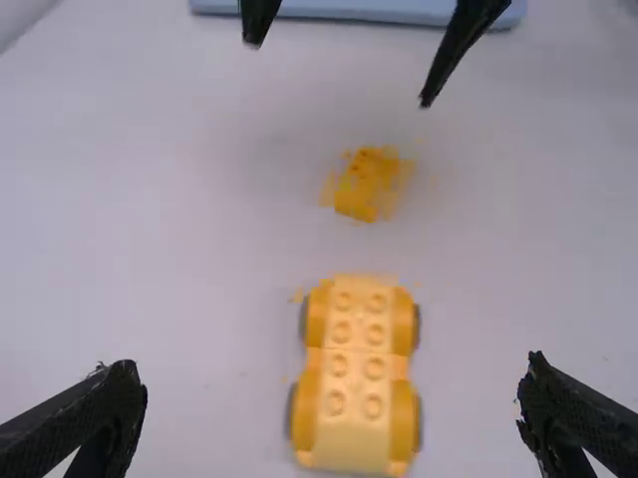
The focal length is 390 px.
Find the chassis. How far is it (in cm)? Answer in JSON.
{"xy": [358, 383], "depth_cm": 16.9}
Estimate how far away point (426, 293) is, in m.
0.236
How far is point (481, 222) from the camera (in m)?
0.265
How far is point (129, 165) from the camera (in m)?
0.310
